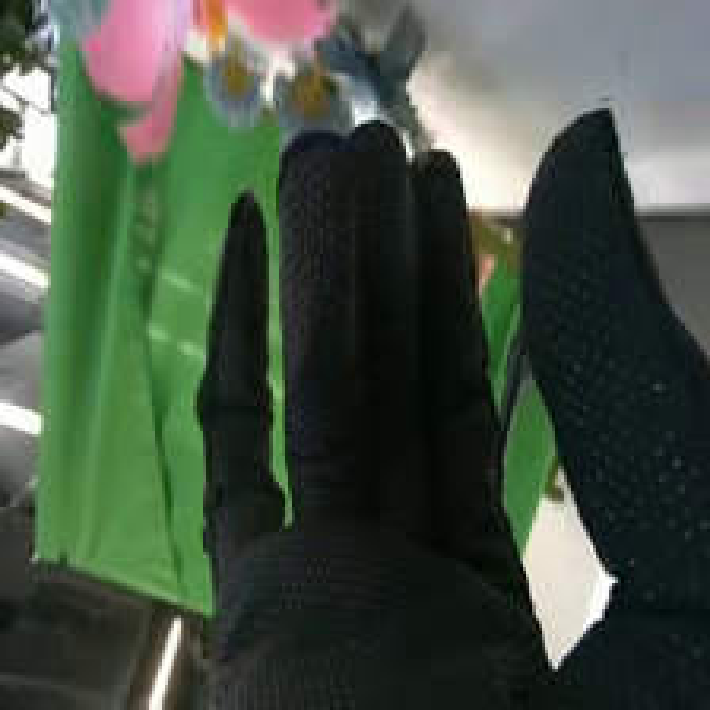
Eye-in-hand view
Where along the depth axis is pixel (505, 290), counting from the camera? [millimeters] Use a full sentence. The camera sees pixel (505, 290) at a depth of 1338 mm.
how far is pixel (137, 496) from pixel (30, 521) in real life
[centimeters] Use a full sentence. The segment joining pixel (30, 521) and pixel (137, 496) has a length of 136.1 cm.
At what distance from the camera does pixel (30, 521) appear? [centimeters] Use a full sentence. The distance between the lens and pixel (30, 521) is 193.2 cm.
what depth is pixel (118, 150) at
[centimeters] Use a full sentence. The camera sees pixel (118, 150) at a depth of 104.3 cm.
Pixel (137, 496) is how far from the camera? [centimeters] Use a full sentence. From the viewpoint of this photo, pixel (137, 496) is 114.1 cm away.
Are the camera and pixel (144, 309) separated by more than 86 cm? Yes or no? yes
